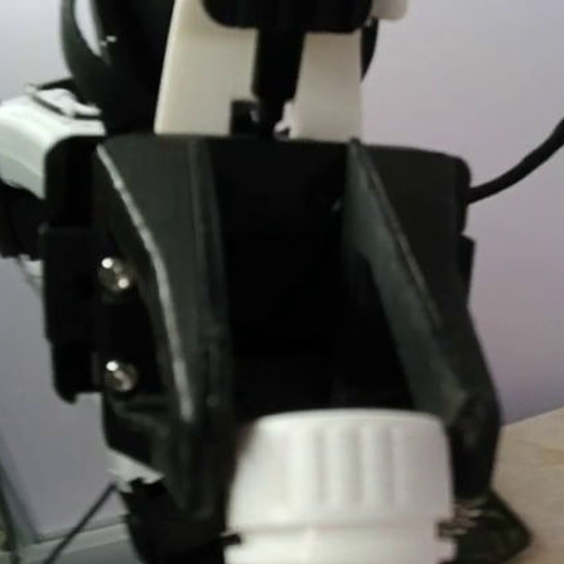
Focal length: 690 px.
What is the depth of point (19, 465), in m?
0.759
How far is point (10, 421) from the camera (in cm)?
74.3
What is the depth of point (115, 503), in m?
0.760
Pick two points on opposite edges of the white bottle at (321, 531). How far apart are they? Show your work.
Actual size ~ 2.5 cm
Endpoints: (233, 531), (436, 531)
Size in the image = 436 - 233 = 203 px
